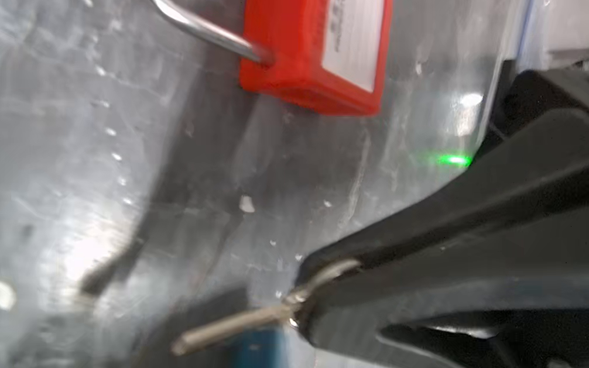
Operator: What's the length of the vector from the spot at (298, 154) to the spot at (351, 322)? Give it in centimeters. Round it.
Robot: about 6 cm
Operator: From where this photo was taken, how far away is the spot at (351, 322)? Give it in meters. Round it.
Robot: about 0.08 m
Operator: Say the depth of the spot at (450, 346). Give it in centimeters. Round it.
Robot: about 10 cm
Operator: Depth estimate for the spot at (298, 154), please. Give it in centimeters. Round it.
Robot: about 13 cm
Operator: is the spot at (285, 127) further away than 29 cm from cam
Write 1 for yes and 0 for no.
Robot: 0
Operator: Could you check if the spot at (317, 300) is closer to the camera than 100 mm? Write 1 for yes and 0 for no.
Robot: 1
